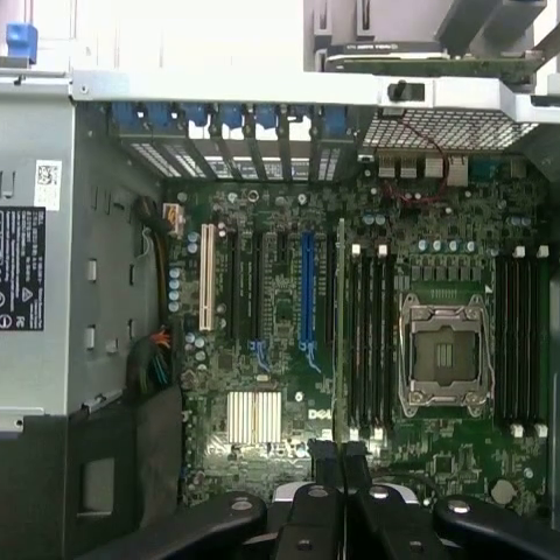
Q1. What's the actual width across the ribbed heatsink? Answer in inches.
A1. About 1.7 inches

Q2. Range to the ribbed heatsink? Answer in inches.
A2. About 14.7 inches

